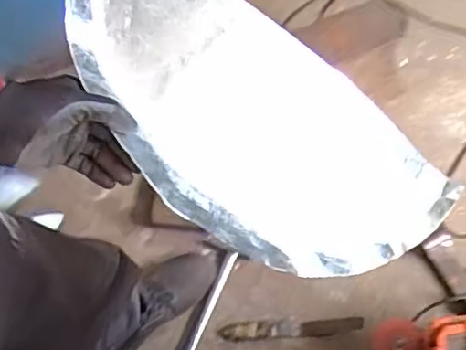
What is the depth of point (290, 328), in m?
1.345
